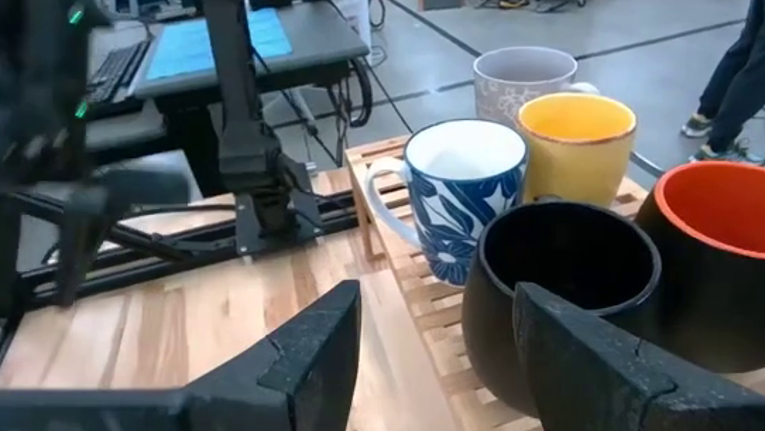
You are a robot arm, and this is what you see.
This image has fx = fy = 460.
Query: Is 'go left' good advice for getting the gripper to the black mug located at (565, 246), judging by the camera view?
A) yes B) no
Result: B
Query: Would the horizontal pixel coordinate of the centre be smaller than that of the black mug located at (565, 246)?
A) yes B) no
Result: A
